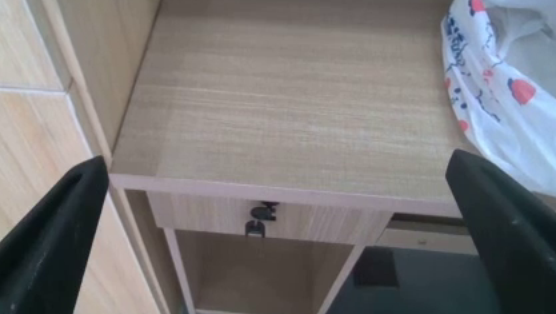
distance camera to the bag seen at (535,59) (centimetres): 60.3
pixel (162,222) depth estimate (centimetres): 55.3
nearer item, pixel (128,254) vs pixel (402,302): pixel (128,254)
